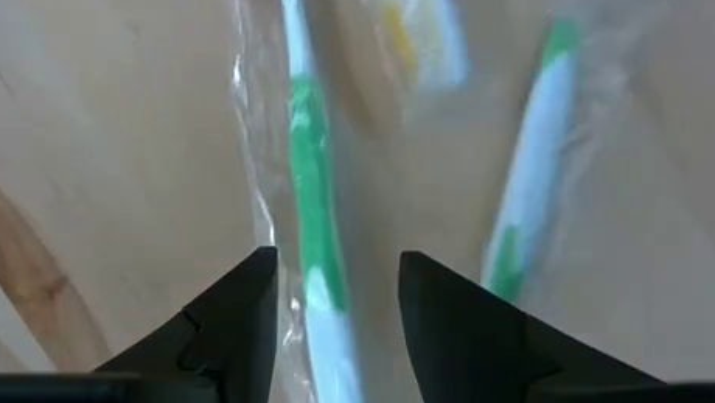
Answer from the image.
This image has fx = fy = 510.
1. What lateral correction lines the TCP up with the wrapped green toothbrush at column 317, row 245?
left 5 mm
